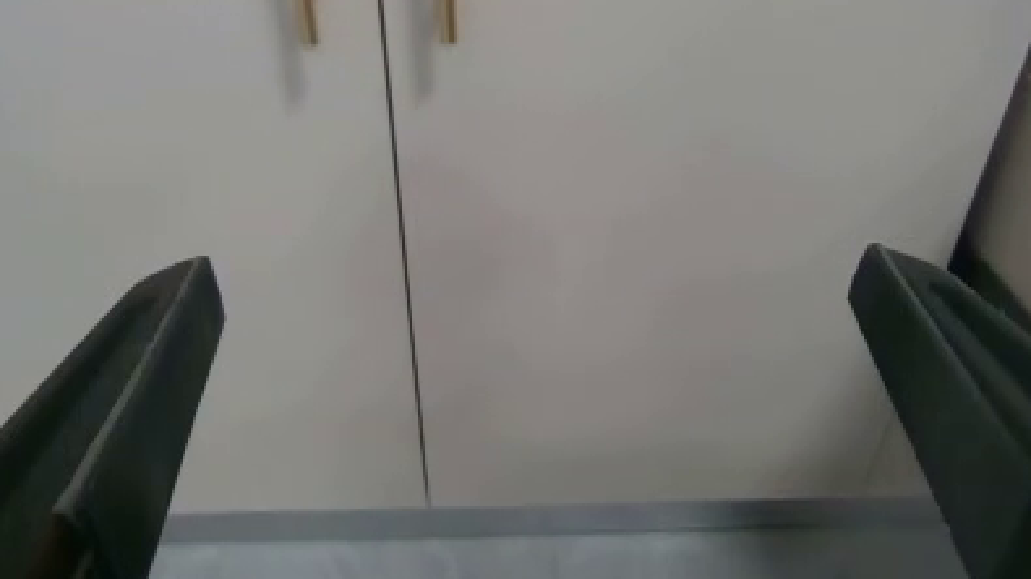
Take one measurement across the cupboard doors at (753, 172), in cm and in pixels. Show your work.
Actual size ≈ 40.1 cm
Endpoints: (400, 172), (977, 172)
Apparent size = 977 − 400 = 577 px
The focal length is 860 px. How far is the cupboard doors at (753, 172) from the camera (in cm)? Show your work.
Distance = focal length × actual size / apparent size = 860 × 40.1 / 577 = 59.8 cm
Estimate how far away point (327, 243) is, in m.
0.62
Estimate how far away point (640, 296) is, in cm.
65.6
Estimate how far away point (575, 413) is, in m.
0.73
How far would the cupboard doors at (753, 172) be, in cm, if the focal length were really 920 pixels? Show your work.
Distance = focal length × actual size / apparent size = 920 × 40.1 / 577 = 63.9 cm
